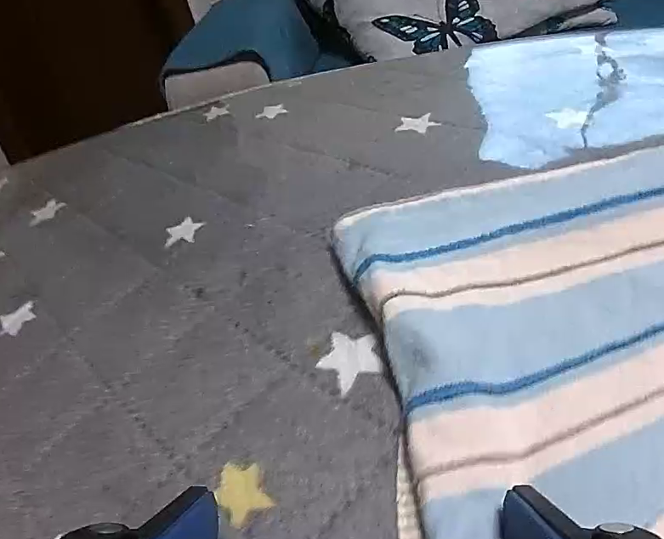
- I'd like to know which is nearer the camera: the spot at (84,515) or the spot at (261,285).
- the spot at (84,515)
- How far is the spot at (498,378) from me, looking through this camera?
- 19 centimetres
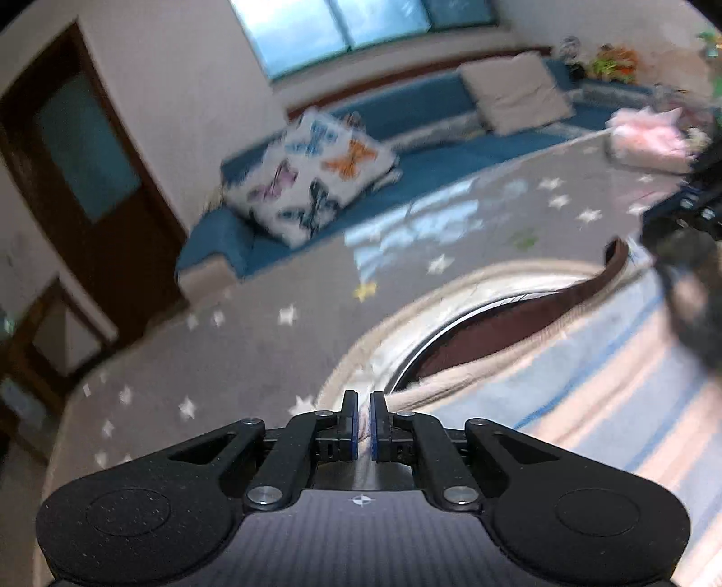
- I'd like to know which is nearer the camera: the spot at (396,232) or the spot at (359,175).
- the spot at (396,232)
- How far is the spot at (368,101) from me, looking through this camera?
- 146 centimetres
